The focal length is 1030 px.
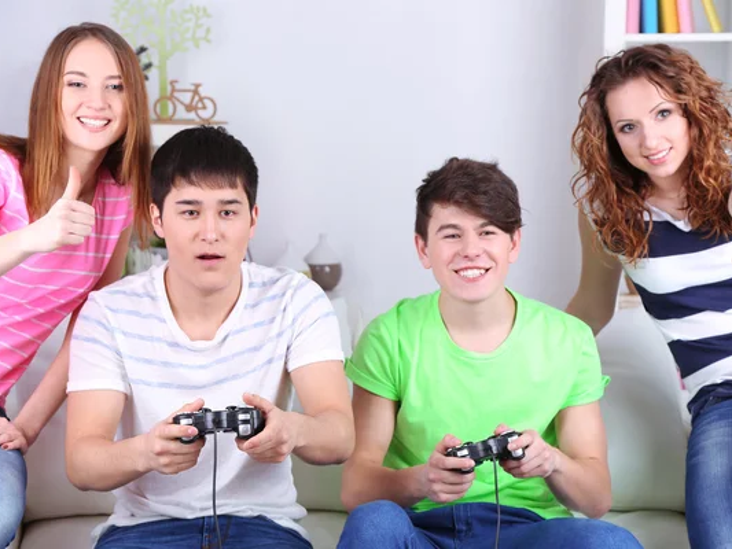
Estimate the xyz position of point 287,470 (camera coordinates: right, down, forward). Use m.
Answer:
(-0.14, 0.34, 1.79)

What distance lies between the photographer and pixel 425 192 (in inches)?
72.6

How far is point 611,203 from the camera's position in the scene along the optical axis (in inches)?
77.2

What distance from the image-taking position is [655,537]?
1977mm

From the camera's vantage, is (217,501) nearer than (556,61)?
Yes

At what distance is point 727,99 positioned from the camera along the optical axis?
6.44 feet

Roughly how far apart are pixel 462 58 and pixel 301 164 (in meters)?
0.62

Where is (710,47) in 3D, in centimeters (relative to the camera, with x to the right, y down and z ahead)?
(108, -71, 324)

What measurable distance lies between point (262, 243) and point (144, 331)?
65.5 inches

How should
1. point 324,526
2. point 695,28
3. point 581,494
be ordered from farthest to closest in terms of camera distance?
point 695,28, point 324,526, point 581,494

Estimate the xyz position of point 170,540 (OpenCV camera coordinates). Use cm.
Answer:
(-32, 43, 167)

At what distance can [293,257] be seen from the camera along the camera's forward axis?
3.19m

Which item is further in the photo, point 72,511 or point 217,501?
point 72,511

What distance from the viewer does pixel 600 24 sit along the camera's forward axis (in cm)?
308

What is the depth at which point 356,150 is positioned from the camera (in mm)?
3350

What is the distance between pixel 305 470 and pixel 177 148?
719 mm

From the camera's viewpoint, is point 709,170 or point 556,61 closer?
point 709,170

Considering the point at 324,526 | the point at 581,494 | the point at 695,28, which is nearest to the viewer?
the point at 581,494

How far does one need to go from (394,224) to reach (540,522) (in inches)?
72.4

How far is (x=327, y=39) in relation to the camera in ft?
10.8

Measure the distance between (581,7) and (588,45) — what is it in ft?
0.42

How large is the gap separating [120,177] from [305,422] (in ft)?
2.29

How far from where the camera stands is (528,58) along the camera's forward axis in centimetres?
331
